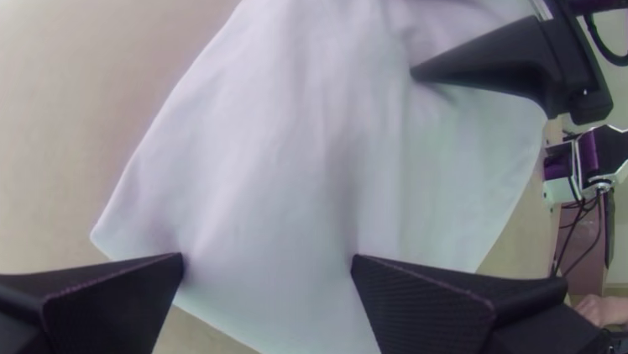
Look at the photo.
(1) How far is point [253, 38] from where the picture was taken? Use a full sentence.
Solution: Point [253, 38] appears at a camera distance of 12.5 centimetres.
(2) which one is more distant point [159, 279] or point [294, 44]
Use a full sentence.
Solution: Checking point [159, 279] against point [294, 44], the farther from the camera turns out to be point [294, 44].
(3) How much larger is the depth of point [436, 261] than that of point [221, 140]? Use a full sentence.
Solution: In this image, point [436, 261] is behind point [221, 140] by roughly 3.2 centimetres.
